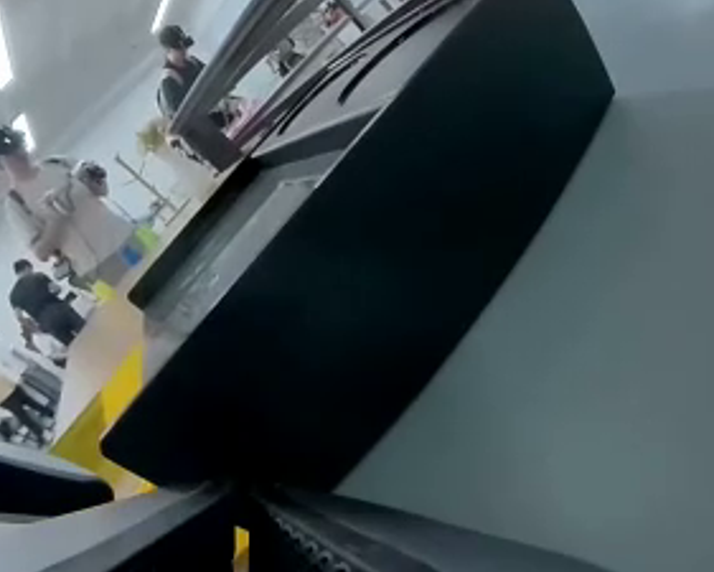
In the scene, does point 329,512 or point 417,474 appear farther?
point 417,474

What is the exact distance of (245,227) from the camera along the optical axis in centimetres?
19.7

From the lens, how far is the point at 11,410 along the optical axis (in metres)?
3.096

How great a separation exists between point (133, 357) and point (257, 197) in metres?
0.156

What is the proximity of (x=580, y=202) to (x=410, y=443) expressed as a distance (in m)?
0.116

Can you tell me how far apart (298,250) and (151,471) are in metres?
0.081

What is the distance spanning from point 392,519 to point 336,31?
238.1cm

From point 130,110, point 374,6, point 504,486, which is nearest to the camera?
point 504,486

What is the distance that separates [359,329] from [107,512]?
0.090 meters

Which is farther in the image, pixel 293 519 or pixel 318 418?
pixel 318 418

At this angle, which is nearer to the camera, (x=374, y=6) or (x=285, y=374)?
(x=285, y=374)

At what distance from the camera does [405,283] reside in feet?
0.421

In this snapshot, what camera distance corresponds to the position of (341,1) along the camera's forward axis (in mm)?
1818

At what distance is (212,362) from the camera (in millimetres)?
100

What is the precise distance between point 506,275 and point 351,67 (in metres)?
0.167

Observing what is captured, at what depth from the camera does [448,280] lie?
137 mm

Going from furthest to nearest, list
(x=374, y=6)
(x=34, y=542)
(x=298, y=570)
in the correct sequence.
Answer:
(x=374, y=6)
(x=298, y=570)
(x=34, y=542)

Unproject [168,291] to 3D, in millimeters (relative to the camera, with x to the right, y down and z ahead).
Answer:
(-123, 3, 231)

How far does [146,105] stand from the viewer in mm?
4337

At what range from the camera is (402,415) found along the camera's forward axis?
14.0 centimetres

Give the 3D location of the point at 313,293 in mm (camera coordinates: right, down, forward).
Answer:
(-12, 2, 113)

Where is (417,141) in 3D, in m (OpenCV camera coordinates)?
(0.020, -0.045, 0.120)

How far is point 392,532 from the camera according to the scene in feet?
0.266
